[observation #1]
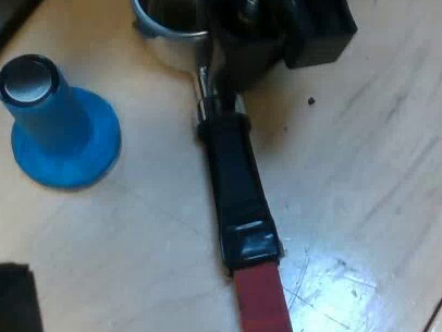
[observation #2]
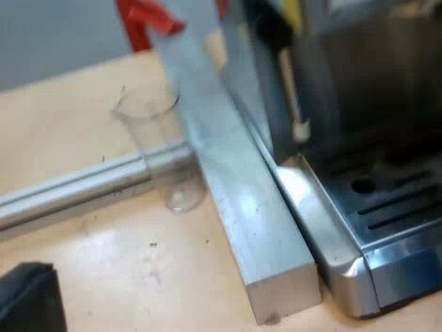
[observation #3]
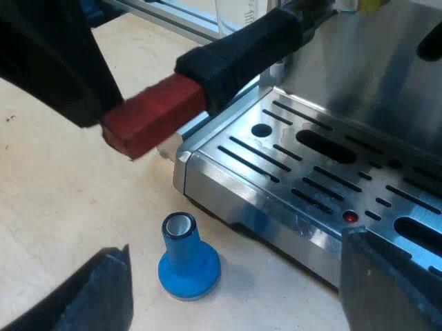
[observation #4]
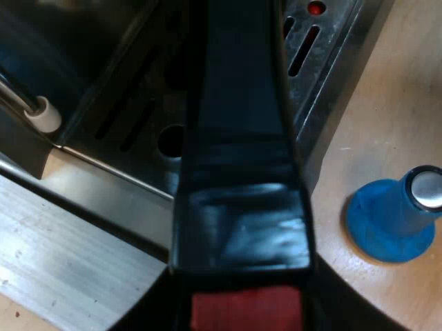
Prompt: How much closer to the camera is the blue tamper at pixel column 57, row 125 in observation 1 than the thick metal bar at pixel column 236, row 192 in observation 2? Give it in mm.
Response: 177 millimeters

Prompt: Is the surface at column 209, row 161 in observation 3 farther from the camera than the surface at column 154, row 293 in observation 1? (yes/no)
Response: Yes

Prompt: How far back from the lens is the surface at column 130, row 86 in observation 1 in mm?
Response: 334 millimeters

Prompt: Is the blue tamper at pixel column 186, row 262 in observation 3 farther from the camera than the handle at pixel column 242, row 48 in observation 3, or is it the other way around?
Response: The blue tamper

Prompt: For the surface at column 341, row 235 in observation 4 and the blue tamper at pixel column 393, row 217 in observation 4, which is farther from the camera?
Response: The surface at column 341, row 235 in observation 4

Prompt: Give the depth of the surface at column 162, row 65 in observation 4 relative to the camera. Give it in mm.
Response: 242 millimeters

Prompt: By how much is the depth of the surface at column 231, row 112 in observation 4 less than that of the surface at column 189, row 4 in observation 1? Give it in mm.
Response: 246 millimeters

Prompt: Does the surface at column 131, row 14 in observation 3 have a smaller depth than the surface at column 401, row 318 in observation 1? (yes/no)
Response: No

